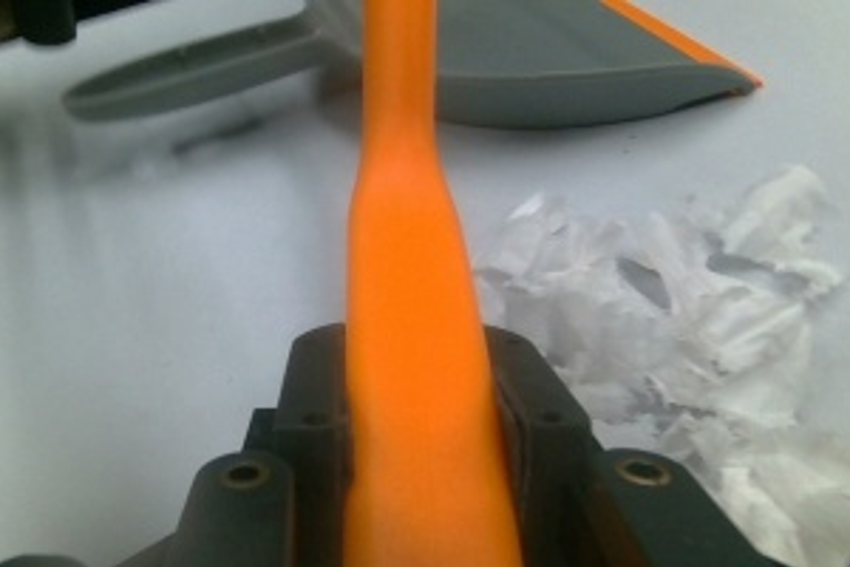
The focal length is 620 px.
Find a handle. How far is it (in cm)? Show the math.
Pixel: (222, 63)
Endpoints: (69, 109), (325, 36)
Apparent size = √((325 - 69)² + (109 - 36)²) = 266 px
Real size ≈ 10.3 cm
Depth = focal length × real size / apparent size = 620 × 10.3 / 266 = 24.0 cm
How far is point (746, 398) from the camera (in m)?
0.154
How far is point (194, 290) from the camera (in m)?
0.212
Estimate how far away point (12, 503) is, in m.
0.169
